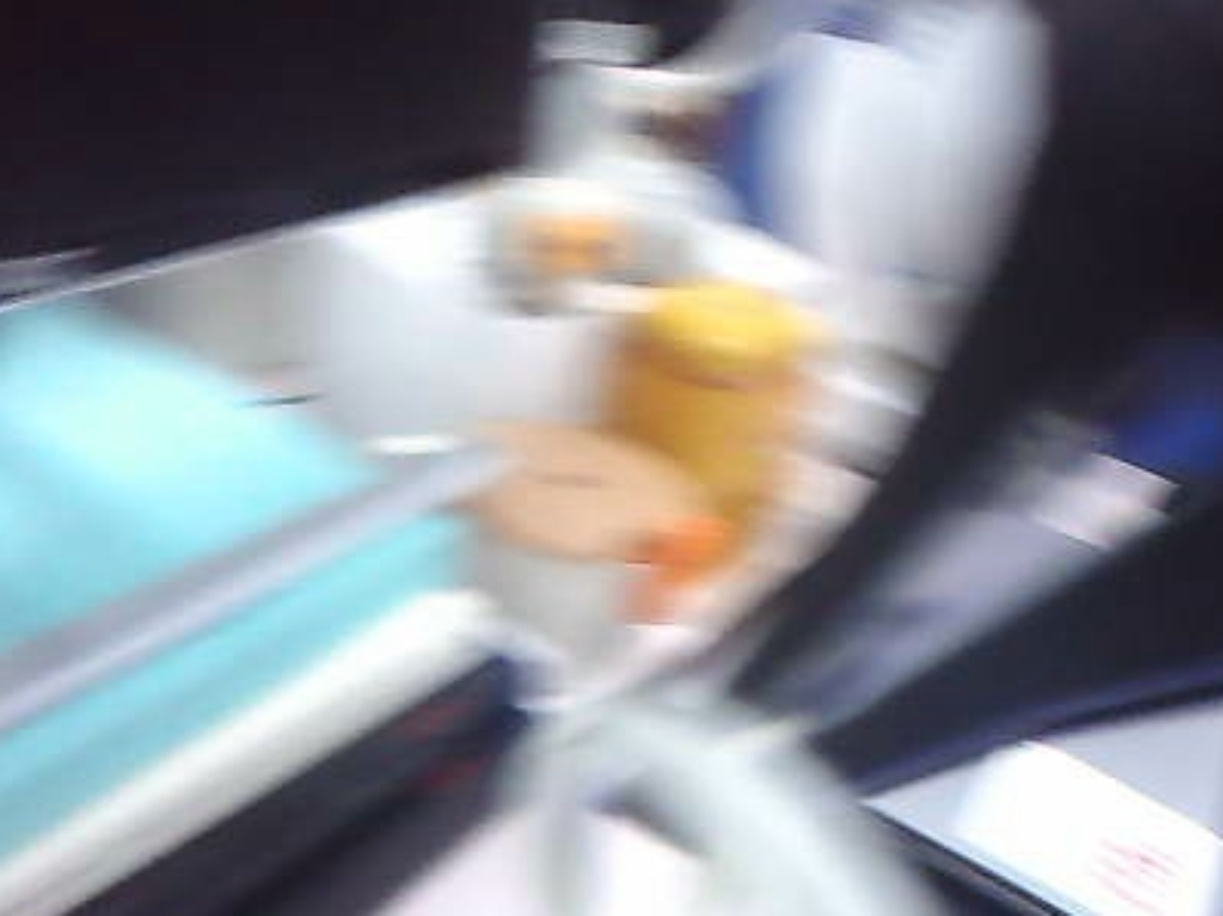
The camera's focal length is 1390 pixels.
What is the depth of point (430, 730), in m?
0.47
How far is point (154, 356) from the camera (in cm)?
50.1
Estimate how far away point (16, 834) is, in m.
0.34
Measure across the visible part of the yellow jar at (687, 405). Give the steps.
Actual size ≈ 9.0 cm
Endpoints: (613, 389), (793, 428)
Apparent size = √((793 - 613)² + (428 - 389)²) = 184 px
